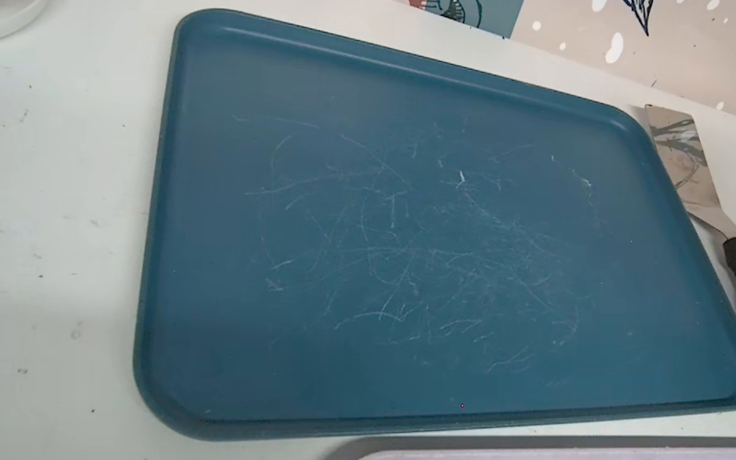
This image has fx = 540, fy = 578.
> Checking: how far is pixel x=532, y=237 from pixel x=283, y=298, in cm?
Roughly 17.0 cm
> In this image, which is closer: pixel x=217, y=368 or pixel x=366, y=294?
Pixel x=217, y=368
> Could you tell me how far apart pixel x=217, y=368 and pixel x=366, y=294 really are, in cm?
Roughly 8.2 cm
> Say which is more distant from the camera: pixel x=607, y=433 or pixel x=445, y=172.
Pixel x=445, y=172
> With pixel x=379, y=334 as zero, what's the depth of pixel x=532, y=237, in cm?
Roughly 7.1 cm
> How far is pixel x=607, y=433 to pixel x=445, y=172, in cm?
Roughly 18.5 cm
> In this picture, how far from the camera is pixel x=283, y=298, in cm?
Roughly 28.0 cm
